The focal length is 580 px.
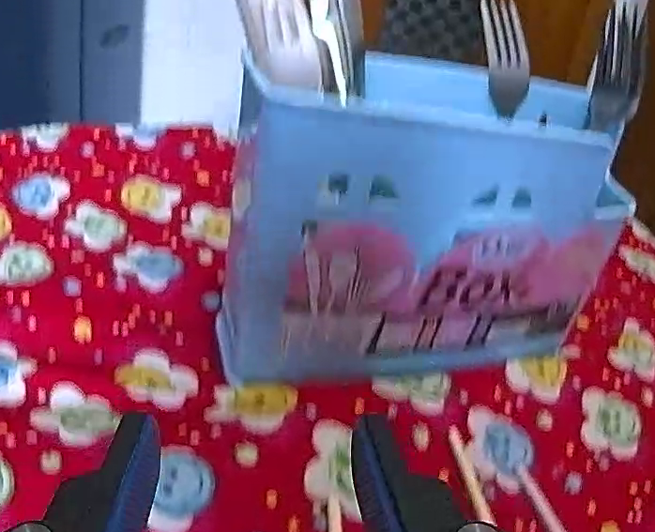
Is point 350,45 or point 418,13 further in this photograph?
point 418,13

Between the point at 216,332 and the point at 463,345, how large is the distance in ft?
0.400

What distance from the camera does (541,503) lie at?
22.3cm

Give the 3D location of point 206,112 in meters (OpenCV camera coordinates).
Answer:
(-0.319, -0.416, 1.501)

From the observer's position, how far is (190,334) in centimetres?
28.2

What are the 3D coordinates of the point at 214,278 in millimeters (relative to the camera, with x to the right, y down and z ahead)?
(-63, 7, 319)

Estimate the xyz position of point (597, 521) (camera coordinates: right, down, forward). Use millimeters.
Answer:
(124, 112, 223)

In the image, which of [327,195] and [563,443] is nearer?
[327,195]

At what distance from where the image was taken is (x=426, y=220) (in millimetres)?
216

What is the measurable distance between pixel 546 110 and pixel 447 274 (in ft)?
0.374

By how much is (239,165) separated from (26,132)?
0.256 m

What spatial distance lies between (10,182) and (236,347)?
21.9cm

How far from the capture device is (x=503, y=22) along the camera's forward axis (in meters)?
0.256

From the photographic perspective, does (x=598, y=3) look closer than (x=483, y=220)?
No

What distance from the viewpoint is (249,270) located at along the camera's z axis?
225mm

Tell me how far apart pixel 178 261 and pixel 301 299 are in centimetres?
12.0

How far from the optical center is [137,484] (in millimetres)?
96

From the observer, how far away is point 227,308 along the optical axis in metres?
0.270

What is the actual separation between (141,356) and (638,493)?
25.2 cm

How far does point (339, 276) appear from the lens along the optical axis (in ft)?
0.733

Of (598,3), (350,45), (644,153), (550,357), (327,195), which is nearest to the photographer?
(327,195)

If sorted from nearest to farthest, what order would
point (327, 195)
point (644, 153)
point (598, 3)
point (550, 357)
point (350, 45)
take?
1. point (327, 195)
2. point (350, 45)
3. point (550, 357)
4. point (644, 153)
5. point (598, 3)

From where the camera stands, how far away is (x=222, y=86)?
145.9 cm
